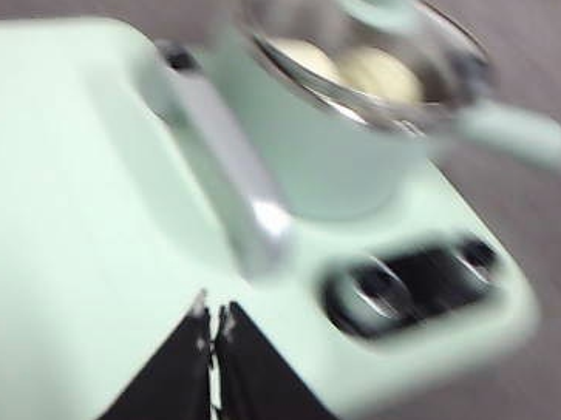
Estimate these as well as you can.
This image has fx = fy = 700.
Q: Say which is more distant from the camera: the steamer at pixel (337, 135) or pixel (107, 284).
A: the steamer at pixel (337, 135)
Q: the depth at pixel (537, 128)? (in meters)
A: 0.468 m
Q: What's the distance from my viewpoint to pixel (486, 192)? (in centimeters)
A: 61.2 cm
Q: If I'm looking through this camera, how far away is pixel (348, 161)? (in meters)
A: 0.386 m
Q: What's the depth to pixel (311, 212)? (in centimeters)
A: 42.1 cm
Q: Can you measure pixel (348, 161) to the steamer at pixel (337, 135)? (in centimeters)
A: 2.0 cm
